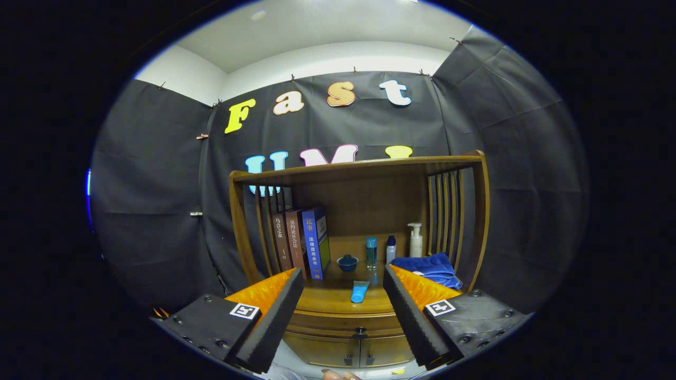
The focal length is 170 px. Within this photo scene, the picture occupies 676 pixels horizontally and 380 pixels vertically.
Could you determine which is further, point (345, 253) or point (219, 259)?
point (219, 259)

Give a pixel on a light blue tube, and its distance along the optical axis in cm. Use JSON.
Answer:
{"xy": [359, 291], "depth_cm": 39.2}

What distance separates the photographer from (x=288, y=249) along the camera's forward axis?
0.482 m

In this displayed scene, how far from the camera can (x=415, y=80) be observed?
891 millimetres

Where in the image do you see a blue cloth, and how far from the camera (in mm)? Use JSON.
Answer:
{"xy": [430, 267], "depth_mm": 396}

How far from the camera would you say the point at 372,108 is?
0.921m

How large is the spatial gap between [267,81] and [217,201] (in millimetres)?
1150

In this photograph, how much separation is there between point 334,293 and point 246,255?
0.266 m

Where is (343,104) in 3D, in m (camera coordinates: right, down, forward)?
(0.003, -0.664, 0.936)

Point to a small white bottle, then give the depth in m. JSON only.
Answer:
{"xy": [391, 249], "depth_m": 0.542}

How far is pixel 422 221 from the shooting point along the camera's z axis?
0.628 metres

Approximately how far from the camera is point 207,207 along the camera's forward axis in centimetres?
94.8

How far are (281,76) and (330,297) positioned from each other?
1607 mm

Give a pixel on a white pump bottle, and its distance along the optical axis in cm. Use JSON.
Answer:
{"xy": [415, 240], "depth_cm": 53.9}

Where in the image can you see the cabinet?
(358, 174)

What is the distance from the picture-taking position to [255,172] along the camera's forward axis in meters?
0.980

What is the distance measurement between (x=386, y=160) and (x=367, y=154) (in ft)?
2.127

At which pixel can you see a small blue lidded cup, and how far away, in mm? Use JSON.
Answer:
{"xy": [347, 262], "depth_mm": 543}

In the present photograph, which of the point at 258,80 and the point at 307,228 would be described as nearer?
the point at 307,228

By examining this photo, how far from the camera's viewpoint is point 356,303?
36.2 centimetres

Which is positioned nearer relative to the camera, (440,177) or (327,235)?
(440,177)

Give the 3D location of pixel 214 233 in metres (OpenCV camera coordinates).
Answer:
(-0.905, 0.293, 0.956)

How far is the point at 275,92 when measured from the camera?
3.206 feet
